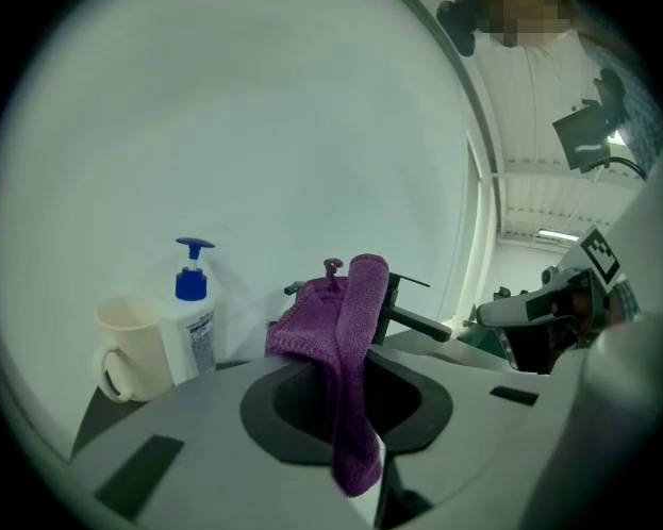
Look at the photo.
The range from the camera to the white blue-pump bottle near (193, 317) is 11.2 cm.
Of the point at (243, 184) and the point at (300, 174), the one with the larger depth is the point at (300, 174).
The z-distance from the camera to the purple cloth near (350, 333) is 8.3 cm.
